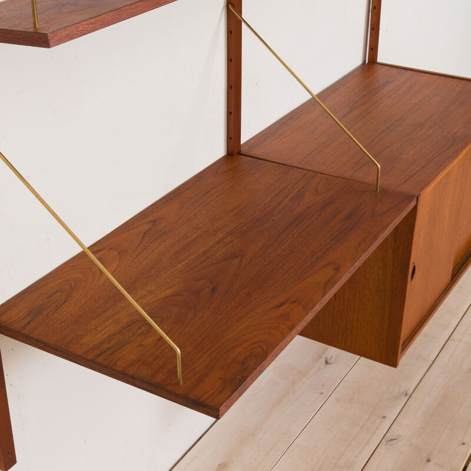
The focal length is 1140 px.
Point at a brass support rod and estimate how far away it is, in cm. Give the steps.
Location: (309, 92)
Opposite edges: (229, 3), (380, 171)
Size in pixels = √((380 - 229)² + (171 - 3)²) = 226 px
Actual size ≈ 41.0 cm
Distance = focal length · actual size / size in pixels = 1140 · 41.0 / 226 = 206.8 cm
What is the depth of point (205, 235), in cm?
194.3
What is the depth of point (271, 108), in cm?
232.4
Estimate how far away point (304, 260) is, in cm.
187.0
